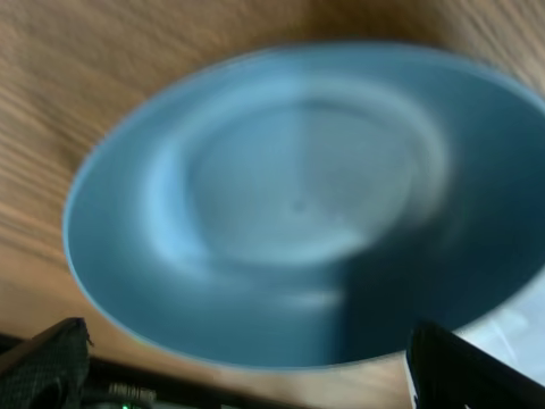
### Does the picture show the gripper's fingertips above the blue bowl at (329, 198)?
no

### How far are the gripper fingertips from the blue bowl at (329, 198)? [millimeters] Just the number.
109

